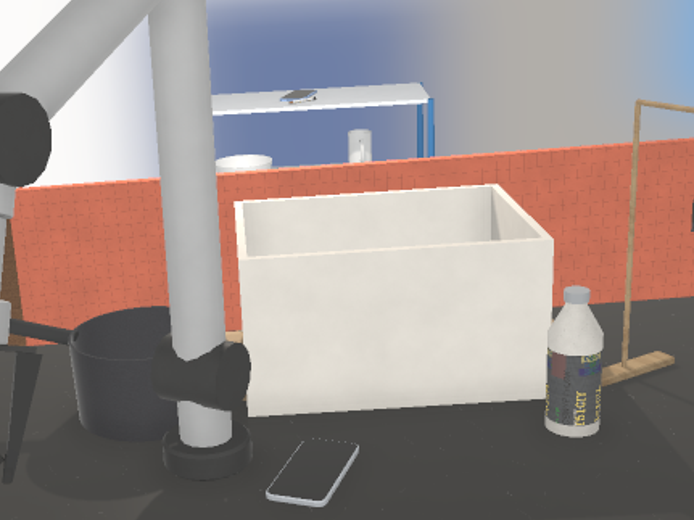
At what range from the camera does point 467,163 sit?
213.7 centimetres

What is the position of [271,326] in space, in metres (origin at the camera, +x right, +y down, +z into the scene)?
(-0.098, 0.086, 1.457)

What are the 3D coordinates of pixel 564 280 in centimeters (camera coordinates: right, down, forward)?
(41.6, 4.1, 223.6)

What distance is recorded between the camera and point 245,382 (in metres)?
1.349

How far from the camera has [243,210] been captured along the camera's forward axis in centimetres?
170.4

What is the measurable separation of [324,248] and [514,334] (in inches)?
14.35

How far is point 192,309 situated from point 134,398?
0.195 meters

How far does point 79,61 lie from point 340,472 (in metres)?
0.574

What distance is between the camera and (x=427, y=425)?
1460 millimetres

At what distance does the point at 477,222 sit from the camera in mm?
1751

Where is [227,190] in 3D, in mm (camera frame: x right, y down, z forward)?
(-221, -129, 2087)

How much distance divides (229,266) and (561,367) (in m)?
0.880

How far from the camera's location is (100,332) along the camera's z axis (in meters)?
1.552

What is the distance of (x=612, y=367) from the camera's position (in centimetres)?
159.4

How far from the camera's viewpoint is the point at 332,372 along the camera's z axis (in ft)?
4.877

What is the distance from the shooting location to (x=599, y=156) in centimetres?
217.0

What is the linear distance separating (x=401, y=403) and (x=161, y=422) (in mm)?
321

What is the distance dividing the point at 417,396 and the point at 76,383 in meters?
0.453
